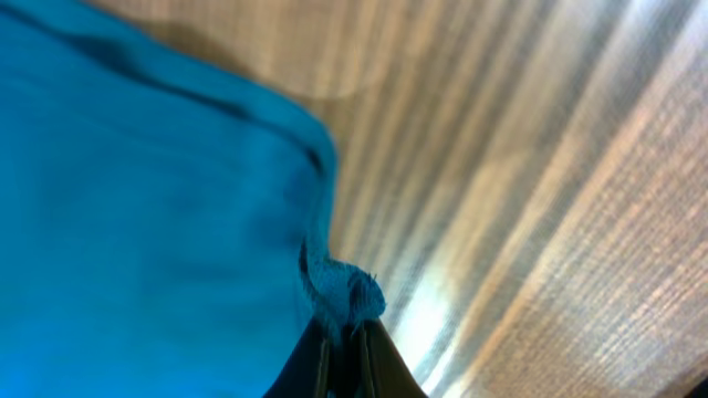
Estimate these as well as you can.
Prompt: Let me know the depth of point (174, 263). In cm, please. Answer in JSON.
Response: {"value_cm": 14.6}

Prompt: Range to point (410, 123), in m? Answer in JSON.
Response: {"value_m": 0.111}

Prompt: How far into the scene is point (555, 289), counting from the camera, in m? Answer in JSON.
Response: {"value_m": 0.131}

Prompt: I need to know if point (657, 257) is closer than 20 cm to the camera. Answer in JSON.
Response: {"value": true}

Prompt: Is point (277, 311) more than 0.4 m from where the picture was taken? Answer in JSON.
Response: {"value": false}

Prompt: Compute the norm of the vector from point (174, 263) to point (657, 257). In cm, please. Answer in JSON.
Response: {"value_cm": 17.9}

